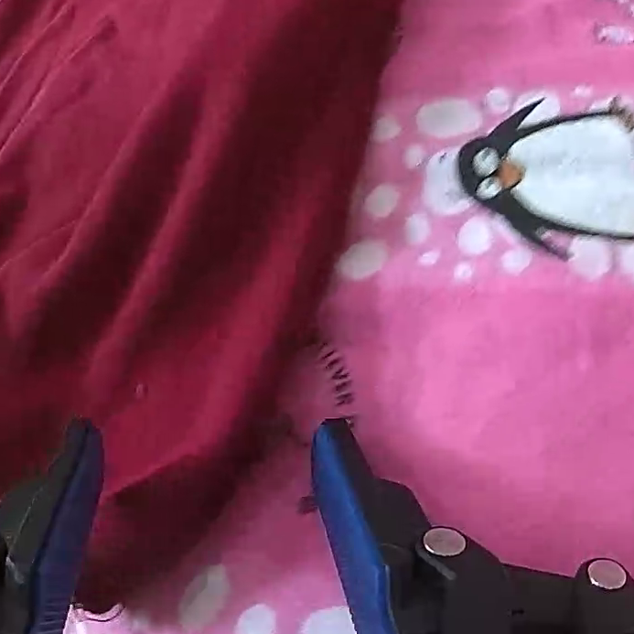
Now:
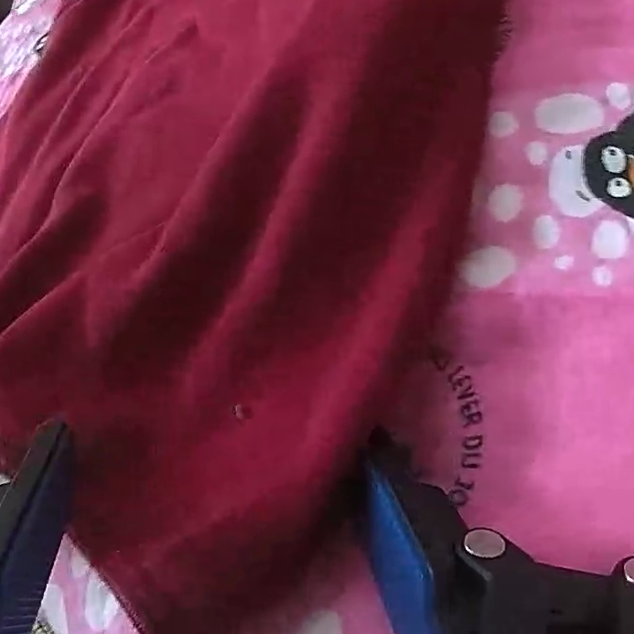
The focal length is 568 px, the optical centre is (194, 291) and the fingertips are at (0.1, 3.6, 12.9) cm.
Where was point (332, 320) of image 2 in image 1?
[220, 310]
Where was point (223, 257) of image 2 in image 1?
[127, 252]
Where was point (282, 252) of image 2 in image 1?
[179, 247]
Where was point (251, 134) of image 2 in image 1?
[156, 135]
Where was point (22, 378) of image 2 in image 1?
out of view
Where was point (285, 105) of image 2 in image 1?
[187, 107]
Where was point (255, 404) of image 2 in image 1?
[149, 385]
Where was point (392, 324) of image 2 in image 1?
[274, 315]
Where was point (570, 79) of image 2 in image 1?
[454, 84]
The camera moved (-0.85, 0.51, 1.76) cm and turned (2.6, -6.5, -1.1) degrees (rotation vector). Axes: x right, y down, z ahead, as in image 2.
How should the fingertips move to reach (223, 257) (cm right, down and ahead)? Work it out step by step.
Match in image 1: (127, 252)
Lens distortion: small
With the camera's turn undone = (127, 252) rotated by (-2.6, 6.5, 1.1) degrees = (192, 277)
Shift in x = 192 - 223 = -31 px
Pixels from centre = 192 - 194 = -2 px
Depth = (focal length · move right - pixels from centre · move ahead) / shift = (568 · (-0.85) - (-2) · 1.76) / (-31) = (-482.8 - (-3.52)) / (-31) = -479.28 / (-31) = 15.5 cm
Right of the camera = (x - centre x) · depth / focal length = (223 - 194) · 15.5 / 568 = 0.8 cm
Down from the camera = (y - centre y) · depth / focal length = (257 - 291) · 15.5 / 568 = -0.9 cm
From the fingertips = (right, down, depth) - fingertips = (0.8, -0.9, 15.5) - (0.1, 3.6, 12.9) = (0.7, -4.5, 2.6) cm
Between the fingers? no
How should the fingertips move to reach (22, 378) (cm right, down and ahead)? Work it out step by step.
Match in image 1: out of view, so can't triangulate
Estimated depth ≈ 16.3 cm
Right of the camera ≈ -5.1 cm
Down from the camera ≈ 2.6 cm
From the fingertips = (right, down, depth) - fingertips = (-5.1, 2.6, 16.3) - (0.1, 3.6, 12.9) = (-5.2, -1.0, 3.4) cm
Between the fingers? no
